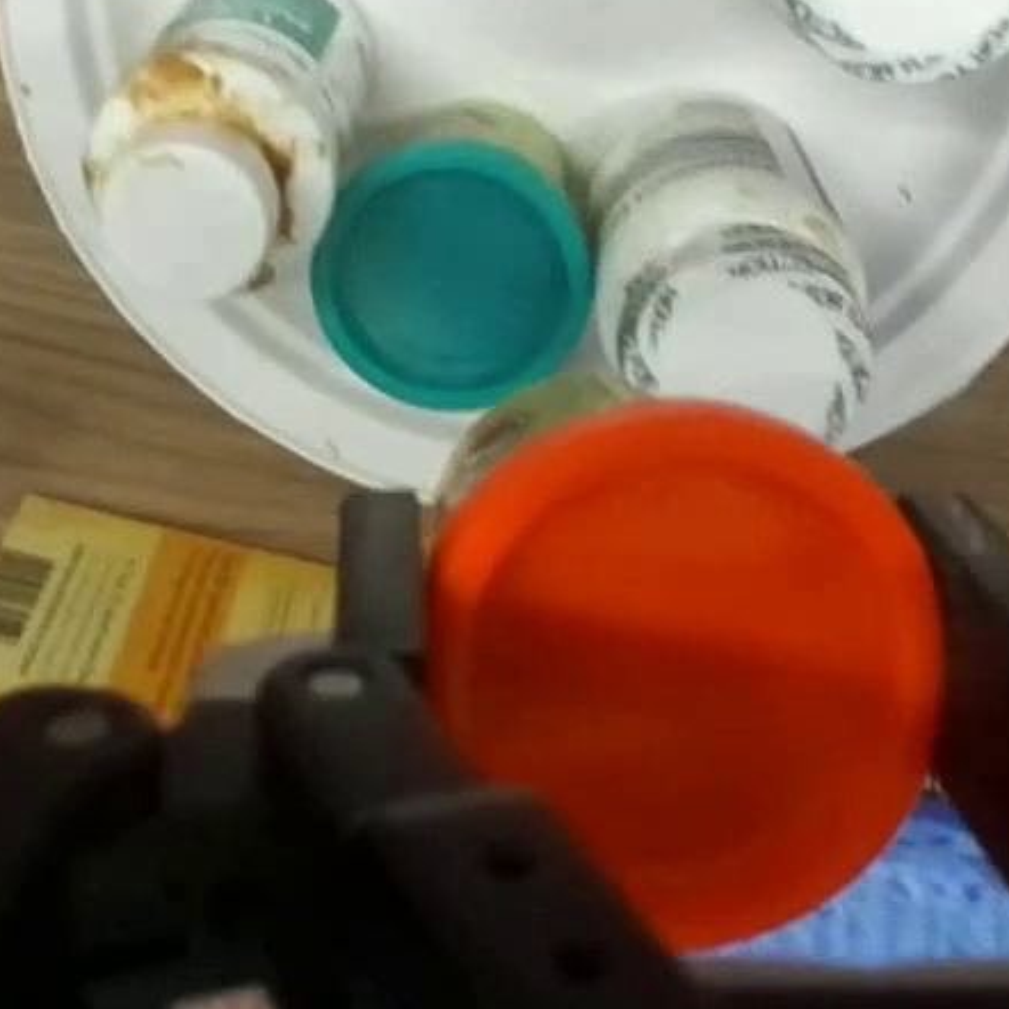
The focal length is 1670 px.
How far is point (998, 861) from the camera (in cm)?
14.0
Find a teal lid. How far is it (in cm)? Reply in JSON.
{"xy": [455, 259], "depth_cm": 30.6}
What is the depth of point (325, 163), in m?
0.274
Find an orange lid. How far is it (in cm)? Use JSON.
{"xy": [688, 654], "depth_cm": 15.3}
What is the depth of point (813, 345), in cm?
26.8
